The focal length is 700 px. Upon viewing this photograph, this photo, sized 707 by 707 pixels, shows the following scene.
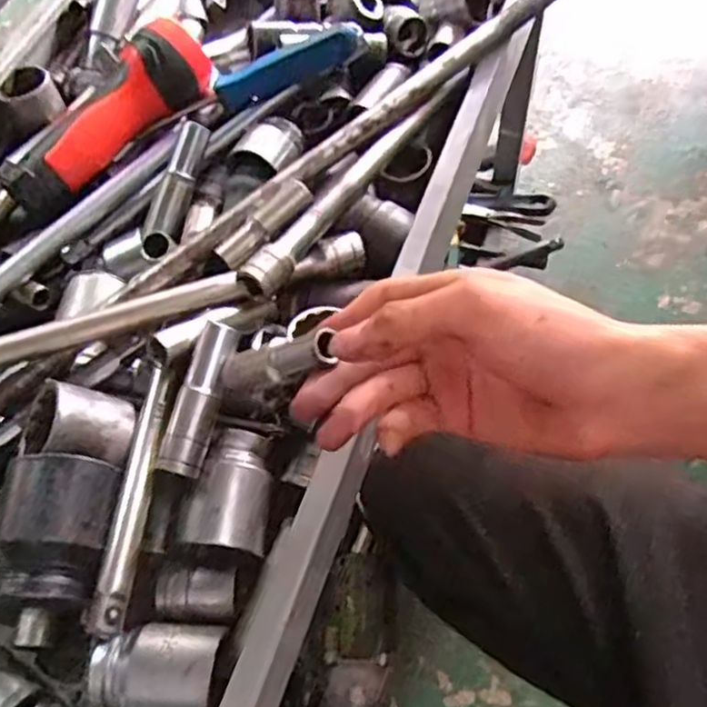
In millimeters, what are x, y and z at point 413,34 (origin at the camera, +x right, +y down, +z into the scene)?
(46, -246, 536)

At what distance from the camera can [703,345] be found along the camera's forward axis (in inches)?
10.44

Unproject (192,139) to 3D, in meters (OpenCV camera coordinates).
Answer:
(-0.102, -0.135, 0.439)

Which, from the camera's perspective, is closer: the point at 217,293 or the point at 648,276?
the point at 217,293

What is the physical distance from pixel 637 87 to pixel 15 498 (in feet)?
3.735

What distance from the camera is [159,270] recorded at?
1.280 ft

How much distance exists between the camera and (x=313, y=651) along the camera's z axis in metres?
0.563

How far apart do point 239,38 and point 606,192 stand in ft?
2.239

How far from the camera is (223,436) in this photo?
1.180 ft

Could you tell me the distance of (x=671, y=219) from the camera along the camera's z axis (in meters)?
1.013

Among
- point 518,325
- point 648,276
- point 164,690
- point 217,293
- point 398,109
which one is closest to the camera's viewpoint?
point 518,325

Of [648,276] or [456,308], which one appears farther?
[648,276]

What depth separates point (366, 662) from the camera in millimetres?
539

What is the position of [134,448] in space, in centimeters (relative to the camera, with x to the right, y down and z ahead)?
(-11.0, 4.8, 35.1)

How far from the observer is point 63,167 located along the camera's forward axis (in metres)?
0.432

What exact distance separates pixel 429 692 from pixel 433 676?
0.63 inches

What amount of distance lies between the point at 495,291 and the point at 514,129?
25.34 inches

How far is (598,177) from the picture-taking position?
3.471 feet

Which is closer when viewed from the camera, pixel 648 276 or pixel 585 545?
pixel 585 545

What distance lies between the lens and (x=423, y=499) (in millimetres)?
518

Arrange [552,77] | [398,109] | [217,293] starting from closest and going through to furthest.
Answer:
[217,293]
[398,109]
[552,77]

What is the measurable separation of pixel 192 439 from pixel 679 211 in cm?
91.4

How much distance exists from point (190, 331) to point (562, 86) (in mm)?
998
